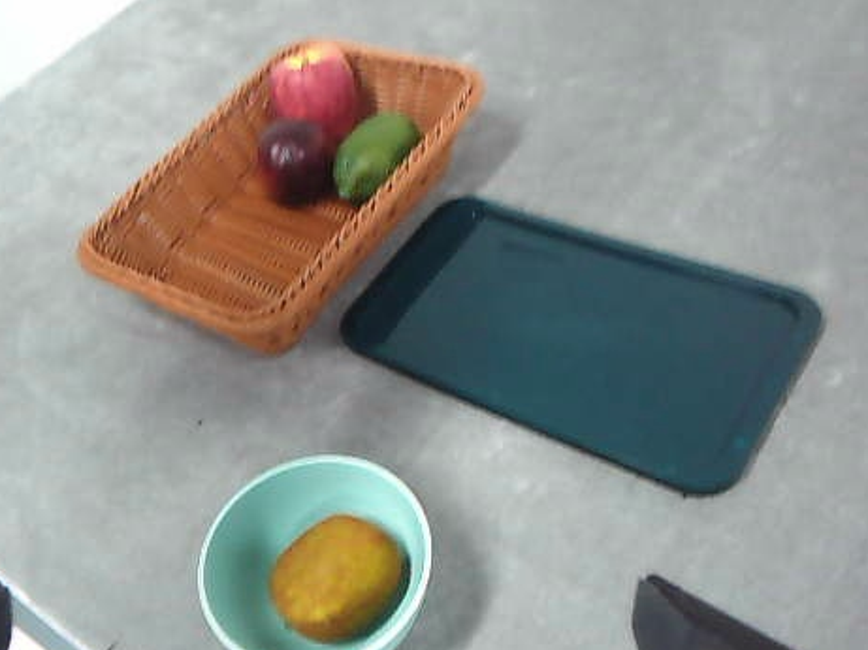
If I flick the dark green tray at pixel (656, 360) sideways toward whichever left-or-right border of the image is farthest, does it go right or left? Left.
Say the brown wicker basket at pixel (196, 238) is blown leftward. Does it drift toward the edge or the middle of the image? The edge.
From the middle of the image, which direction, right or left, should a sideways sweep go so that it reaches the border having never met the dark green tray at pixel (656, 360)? Left.
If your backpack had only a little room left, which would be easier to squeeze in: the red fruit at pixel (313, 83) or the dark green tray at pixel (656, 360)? The red fruit.
